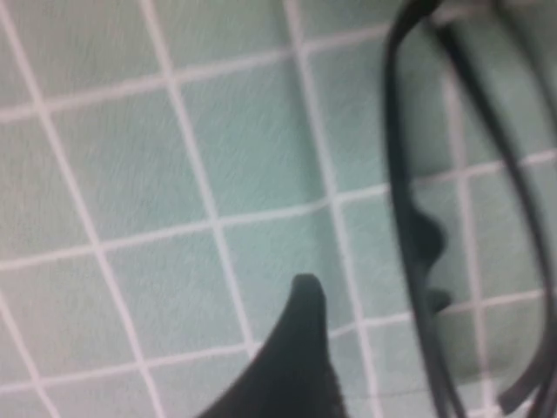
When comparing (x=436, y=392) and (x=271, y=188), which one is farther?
(x=436, y=392)

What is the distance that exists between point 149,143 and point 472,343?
13.2cm

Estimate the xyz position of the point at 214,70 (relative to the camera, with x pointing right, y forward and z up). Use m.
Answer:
(-0.018, 0.158, 0.045)

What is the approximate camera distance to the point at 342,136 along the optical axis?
16.5 cm

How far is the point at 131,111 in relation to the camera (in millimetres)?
162

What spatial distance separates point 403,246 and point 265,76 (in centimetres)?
7.2

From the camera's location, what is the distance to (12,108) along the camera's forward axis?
0.529 feet

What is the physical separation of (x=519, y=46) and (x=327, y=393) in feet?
0.42

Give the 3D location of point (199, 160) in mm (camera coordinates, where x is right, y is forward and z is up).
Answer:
(-24, 167, 19)

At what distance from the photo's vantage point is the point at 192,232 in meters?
0.18

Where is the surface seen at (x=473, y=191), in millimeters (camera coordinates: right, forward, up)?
(64, 171, 9)

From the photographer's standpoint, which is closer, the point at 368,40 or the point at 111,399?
the point at 368,40

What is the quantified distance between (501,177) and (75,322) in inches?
6.02

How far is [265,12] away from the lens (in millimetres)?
152

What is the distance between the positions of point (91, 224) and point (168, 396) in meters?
0.07

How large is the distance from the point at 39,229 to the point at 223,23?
90mm

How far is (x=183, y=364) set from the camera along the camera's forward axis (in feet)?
0.64

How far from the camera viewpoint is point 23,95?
160mm

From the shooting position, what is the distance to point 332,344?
7.51 inches

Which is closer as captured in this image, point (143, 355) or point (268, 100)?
point (268, 100)

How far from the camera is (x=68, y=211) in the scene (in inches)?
6.82
